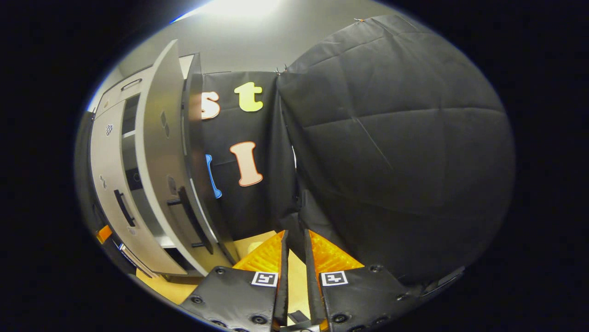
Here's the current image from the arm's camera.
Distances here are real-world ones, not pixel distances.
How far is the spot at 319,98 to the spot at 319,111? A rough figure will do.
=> 8 cm
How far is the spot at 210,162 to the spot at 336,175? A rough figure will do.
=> 70 cm
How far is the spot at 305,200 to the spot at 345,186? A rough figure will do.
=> 44 cm
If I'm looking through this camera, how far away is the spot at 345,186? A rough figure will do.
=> 64 cm
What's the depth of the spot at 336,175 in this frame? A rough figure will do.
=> 68 cm
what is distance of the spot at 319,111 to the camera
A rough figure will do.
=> 68 cm
